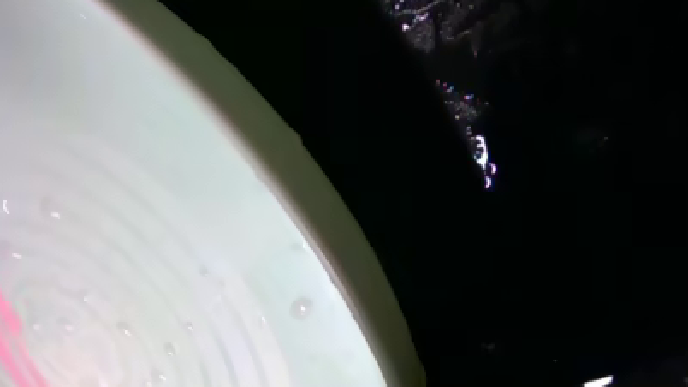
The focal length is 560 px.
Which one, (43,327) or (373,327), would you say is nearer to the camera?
(373,327)

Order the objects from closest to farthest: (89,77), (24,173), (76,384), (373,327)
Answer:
(373,327)
(89,77)
(24,173)
(76,384)

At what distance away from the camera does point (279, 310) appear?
108mm

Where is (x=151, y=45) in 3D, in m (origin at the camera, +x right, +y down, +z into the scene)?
(-0.031, -0.024, 0.097)

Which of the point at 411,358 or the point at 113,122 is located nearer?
the point at 411,358

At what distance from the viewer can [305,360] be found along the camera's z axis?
0.361ft

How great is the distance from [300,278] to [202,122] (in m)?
0.032

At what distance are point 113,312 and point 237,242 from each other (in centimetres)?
4.6

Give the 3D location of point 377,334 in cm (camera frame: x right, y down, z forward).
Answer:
(0.5, 2.2, 8.4)

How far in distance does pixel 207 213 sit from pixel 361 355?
39 mm

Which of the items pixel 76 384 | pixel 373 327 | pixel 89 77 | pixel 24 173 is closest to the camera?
pixel 373 327

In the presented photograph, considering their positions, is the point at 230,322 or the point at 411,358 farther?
the point at 230,322

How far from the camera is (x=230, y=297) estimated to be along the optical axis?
0.372 ft

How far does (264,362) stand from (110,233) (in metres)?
0.042

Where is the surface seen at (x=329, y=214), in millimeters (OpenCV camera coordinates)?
(-2, 4, 90)

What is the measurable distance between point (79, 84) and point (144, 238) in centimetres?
3.2

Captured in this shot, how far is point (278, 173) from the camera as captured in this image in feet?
0.294

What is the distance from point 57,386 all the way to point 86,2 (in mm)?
109

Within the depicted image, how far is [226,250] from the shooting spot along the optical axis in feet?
0.356

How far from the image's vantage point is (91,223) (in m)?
0.124

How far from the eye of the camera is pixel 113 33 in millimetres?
100

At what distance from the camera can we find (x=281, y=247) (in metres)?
0.101

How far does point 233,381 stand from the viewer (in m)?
0.124
